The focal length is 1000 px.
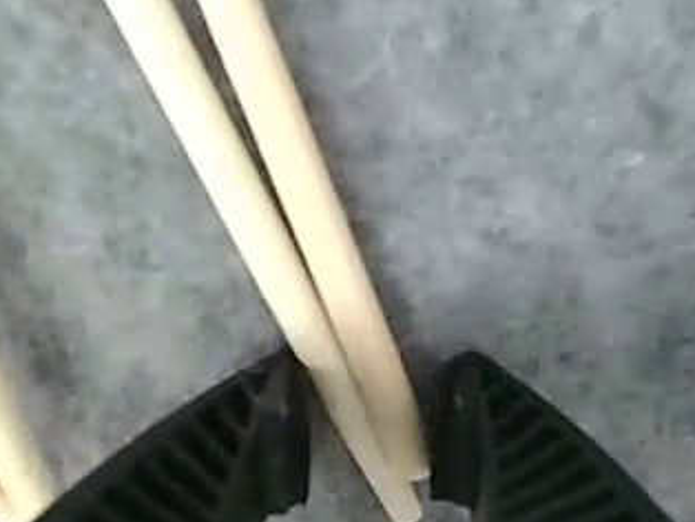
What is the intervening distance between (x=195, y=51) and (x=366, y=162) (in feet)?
0.072

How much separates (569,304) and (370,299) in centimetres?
2.4

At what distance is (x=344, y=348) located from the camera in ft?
0.391

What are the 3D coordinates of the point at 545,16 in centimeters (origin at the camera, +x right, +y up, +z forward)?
(2.1, 2.6, 10.5)

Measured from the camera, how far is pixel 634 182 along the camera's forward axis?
0.370 ft

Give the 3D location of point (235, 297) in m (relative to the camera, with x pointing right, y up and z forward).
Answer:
(-0.013, -0.004, 0.117)

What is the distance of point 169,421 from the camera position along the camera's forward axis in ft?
0.353

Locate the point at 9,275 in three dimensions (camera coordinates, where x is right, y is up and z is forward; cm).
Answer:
(-3.8, -0.2, 11.4)

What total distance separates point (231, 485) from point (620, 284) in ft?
0.167

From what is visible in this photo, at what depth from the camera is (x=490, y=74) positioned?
107 mm

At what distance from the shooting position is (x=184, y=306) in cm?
11.7

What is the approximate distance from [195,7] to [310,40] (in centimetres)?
1.2

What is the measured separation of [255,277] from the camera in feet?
0.378

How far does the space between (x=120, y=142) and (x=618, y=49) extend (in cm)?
5.5

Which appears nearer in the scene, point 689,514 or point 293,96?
point 293,96

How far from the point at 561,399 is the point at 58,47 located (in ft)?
0.235

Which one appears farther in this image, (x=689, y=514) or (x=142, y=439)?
(x=689, y=514)

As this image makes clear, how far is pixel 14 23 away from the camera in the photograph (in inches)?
4.08

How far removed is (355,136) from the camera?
0.359ft

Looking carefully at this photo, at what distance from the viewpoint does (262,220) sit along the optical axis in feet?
0.367
